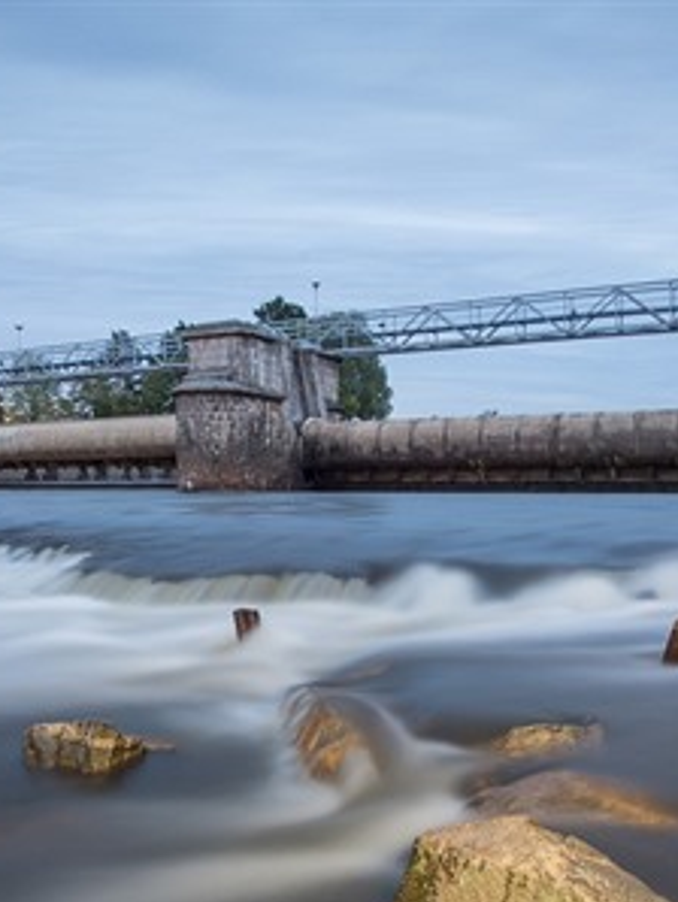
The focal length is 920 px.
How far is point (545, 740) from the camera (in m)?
3.10
